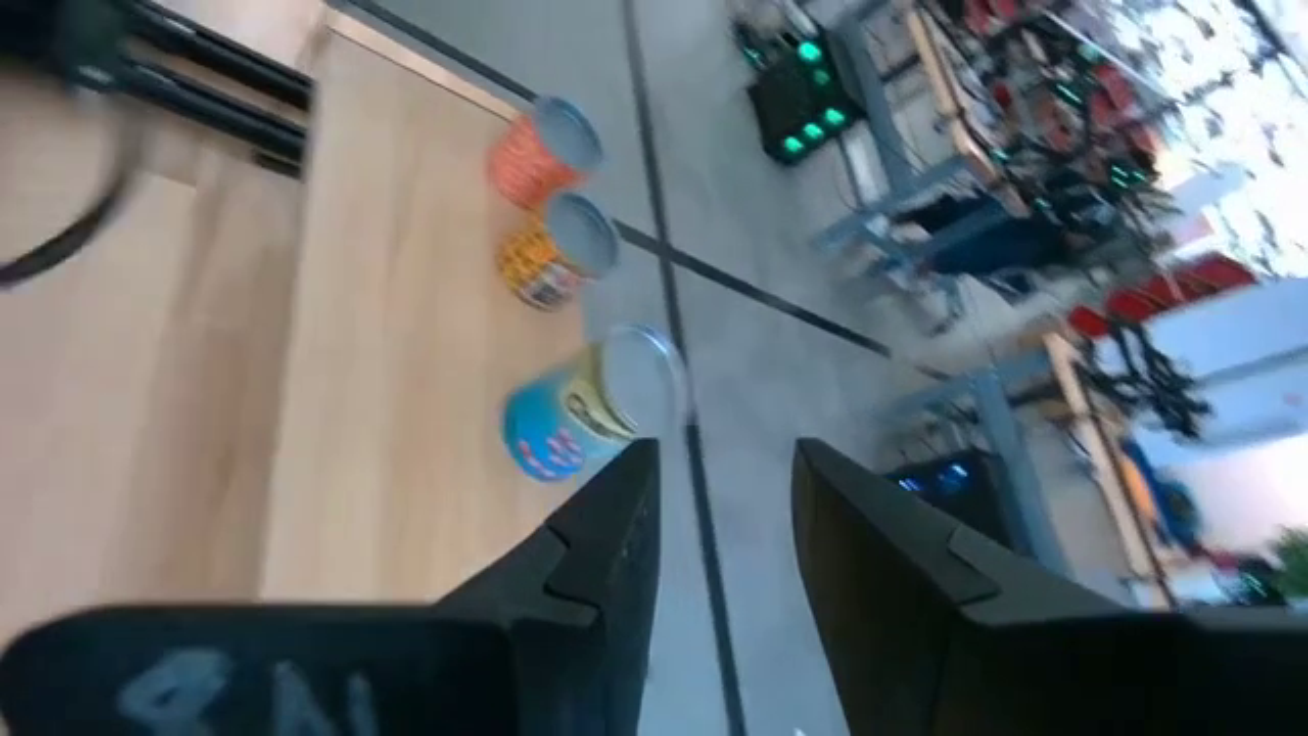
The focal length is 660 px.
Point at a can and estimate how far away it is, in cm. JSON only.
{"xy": [605, 399], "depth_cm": 34.6}
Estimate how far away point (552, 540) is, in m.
0.070
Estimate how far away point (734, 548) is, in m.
2.126
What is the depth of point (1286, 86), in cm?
319.0
